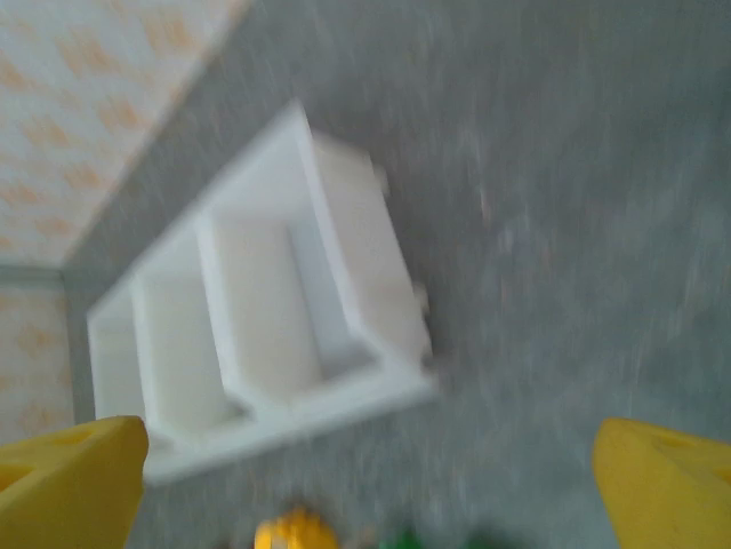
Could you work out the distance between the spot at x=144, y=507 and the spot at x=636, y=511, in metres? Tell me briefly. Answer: About 0.598 m, straight-line.
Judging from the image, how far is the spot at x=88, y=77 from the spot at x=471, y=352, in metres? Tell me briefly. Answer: Roughly 0.540 m in a straight line.
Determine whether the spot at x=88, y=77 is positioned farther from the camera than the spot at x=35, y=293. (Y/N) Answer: N
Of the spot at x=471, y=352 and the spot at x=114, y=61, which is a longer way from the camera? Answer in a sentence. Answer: The spot at x=114, y=61 is the farther one.
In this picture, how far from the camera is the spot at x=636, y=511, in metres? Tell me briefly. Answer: Maybe 0.080 m.
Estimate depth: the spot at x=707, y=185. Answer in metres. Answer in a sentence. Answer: The spot at x=707, y=185 sits about 0.202 m away.
